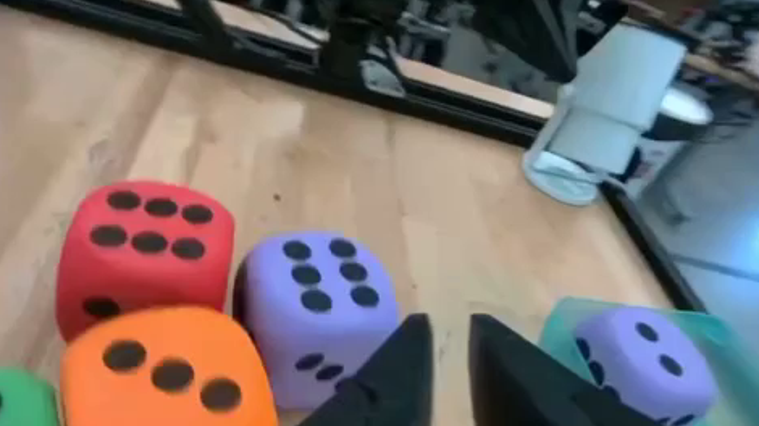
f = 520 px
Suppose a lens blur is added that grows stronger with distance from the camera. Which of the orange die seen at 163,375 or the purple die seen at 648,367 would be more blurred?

The purple die

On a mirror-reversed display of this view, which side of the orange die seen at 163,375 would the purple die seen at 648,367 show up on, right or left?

Left

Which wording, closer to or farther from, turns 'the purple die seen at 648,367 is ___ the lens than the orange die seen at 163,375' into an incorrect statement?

Closer to

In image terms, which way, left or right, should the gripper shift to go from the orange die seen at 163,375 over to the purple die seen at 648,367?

Right

